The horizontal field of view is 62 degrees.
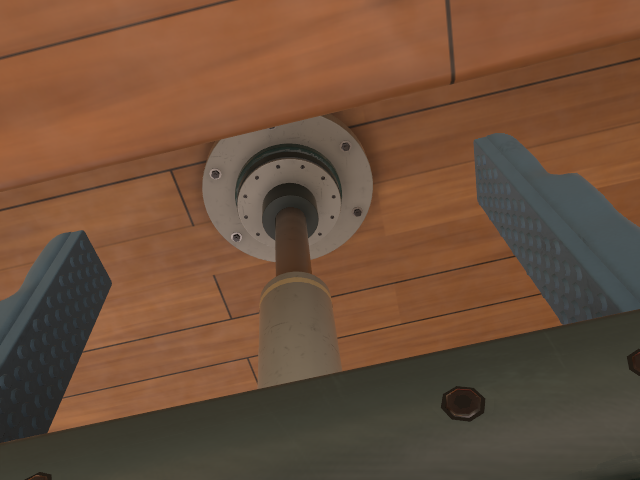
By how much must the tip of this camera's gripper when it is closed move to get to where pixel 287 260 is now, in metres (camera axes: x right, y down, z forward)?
(-0.045, 0.042, 0.754)

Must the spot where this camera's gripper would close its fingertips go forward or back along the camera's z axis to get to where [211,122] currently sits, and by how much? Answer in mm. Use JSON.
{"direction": "forward", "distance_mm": 220}

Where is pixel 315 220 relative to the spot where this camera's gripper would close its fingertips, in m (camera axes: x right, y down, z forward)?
(0.001, -0.033, 0.932)

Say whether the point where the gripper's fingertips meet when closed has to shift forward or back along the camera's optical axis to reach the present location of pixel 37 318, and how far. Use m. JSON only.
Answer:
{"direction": "back", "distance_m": 0.033}

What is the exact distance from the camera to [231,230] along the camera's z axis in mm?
1222

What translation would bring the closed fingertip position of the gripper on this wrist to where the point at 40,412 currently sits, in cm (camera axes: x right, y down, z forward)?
(-4.9, 4.4, -3.9)

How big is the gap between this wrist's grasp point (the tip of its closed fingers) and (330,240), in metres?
1.106

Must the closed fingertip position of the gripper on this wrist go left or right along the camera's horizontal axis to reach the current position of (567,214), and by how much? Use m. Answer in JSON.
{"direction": "right", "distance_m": 0.059}

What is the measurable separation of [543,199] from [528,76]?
1.145m

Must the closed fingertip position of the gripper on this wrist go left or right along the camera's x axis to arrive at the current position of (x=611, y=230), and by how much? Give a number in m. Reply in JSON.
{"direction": "right", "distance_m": 0.064}

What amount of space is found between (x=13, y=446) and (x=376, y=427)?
4.7 centimetres

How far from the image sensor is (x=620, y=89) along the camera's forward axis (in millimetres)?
1163

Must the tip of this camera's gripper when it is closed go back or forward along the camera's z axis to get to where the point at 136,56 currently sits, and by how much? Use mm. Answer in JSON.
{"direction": "forward", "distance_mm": 193}

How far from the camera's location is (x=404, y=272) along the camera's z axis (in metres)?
1.383

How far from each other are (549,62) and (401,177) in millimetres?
391

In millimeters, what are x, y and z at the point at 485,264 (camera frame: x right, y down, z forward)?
(434, 64, 1390)

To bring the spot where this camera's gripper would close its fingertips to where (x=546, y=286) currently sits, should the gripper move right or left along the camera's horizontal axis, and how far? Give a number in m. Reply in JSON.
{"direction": "right", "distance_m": 0.059}

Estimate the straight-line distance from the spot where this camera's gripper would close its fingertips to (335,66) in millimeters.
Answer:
235

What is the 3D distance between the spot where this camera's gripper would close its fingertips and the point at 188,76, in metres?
0.239

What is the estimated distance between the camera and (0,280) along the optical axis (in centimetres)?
129.9
